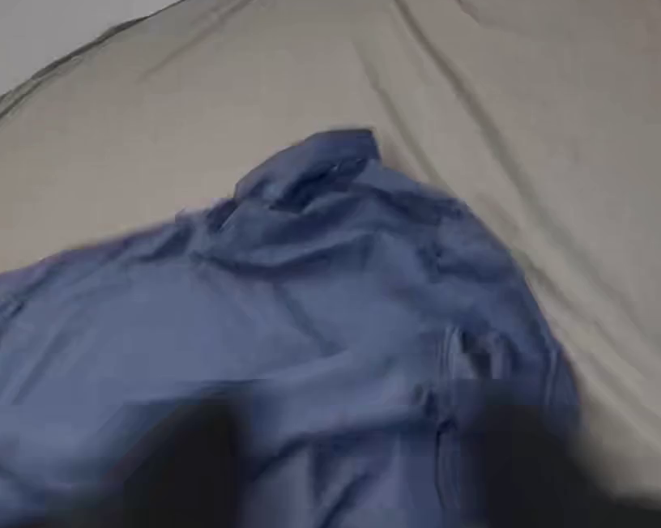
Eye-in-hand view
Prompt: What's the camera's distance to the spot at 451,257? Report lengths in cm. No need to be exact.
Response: 31 cm

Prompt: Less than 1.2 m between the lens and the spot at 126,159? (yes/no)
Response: yes

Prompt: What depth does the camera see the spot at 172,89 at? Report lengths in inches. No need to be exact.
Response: 27 in

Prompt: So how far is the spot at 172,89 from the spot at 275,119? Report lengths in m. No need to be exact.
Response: 0.28 m

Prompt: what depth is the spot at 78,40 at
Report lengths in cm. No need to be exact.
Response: 114 cm

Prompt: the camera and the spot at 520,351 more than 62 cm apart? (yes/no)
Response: no

